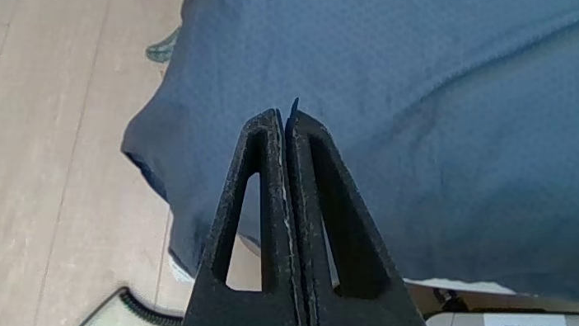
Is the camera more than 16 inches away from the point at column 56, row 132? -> Yes
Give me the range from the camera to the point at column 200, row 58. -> Around 16.5 inches
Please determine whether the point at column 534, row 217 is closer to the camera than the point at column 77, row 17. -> Yes
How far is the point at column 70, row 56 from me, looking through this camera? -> Around 38.9 inches
